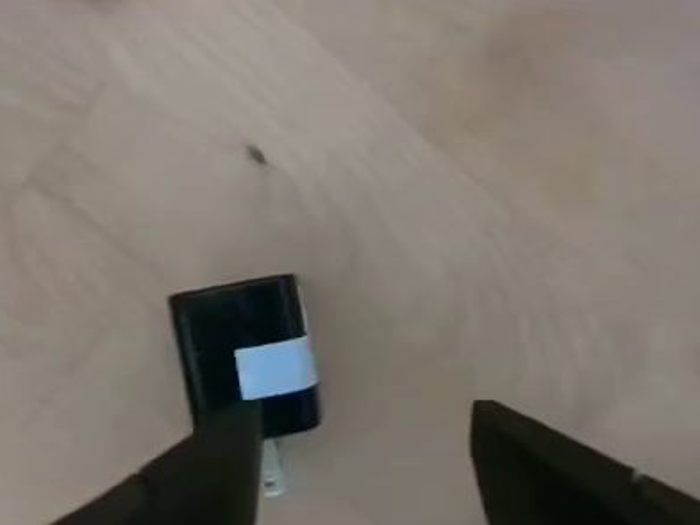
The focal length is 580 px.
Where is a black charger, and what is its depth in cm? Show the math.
Pixel: (249, 358)
Edge pixels: (188, 402), (315, 375)
Apparent size = sqrt((315 - 188)^2 + (402 - 375)^2) = 130 px
Actual size ≈ 3.2 cm
Depth = focal length * actual size / apparent size = 580 * 3.2 / 130 = 14.3 cm
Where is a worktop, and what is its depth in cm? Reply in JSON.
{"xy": [4, 159], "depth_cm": 16.7}
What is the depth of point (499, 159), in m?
0.163
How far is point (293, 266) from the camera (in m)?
0.168
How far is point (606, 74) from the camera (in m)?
0.159
